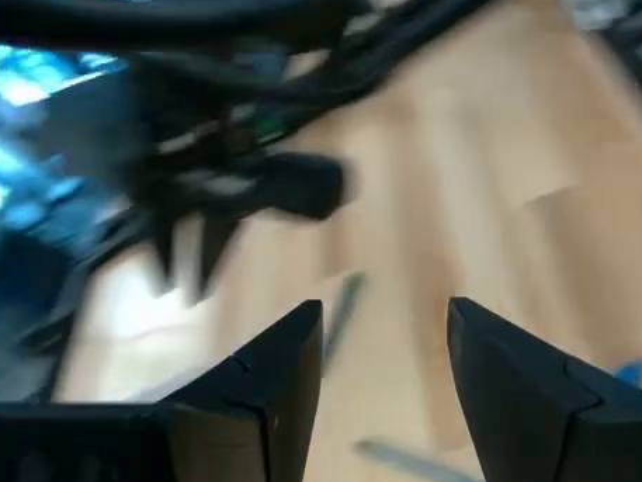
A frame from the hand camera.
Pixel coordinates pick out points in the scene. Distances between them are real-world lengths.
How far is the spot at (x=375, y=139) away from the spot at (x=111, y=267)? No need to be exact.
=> That's roughly 0.49 m.
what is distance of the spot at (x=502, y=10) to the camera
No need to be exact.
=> The spot at (x=502, y=10) sits about 0.40 m away.
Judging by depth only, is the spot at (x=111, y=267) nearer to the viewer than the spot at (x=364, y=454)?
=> No.
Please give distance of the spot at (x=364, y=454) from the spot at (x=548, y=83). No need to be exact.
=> I get 0.29 m.
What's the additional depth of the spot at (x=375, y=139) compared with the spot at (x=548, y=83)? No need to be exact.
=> By about 0.11 m.
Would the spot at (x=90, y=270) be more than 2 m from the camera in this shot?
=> No.
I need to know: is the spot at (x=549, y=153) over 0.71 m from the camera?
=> No.
